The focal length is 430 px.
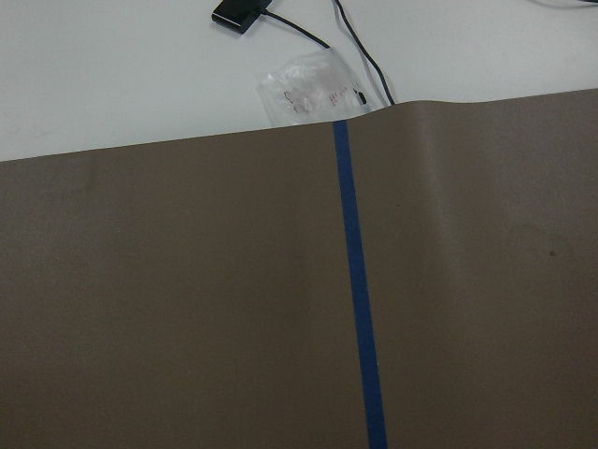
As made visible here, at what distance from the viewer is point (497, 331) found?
25.8cm

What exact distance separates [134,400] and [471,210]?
9.73 inches

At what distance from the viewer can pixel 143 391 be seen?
0.270 metres

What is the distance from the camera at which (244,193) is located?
1.015ft

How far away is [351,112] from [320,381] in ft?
0.930

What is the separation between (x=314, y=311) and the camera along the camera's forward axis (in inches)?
10.80

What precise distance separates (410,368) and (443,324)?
0.109 feet

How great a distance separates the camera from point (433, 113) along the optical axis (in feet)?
1.020

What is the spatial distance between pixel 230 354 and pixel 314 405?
0.060 meters

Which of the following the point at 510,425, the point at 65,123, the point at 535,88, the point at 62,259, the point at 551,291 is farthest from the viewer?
the point at 65,123

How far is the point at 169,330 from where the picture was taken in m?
0.281

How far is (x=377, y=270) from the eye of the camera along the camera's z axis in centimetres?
27.8

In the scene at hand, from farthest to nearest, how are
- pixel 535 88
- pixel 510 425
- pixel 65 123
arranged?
pixel 65 123 → pixel 535 88 → pixel 510 425

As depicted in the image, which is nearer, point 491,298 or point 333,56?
point 491,298

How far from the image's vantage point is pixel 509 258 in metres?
0.272

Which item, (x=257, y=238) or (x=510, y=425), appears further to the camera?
(x=257, y=238)

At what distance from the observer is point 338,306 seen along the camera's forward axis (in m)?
0.274

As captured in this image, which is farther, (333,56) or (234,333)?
(333,56)

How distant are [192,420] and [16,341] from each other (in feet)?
0.445

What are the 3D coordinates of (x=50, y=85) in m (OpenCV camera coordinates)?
(-0.291, -0.165, 0.507)

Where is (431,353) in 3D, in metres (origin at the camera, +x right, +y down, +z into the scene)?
(0.078, 0.075, 0.257)

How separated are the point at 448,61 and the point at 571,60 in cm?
12.1

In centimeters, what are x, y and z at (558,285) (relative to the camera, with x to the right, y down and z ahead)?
(15.8, 3.6, 26.3)
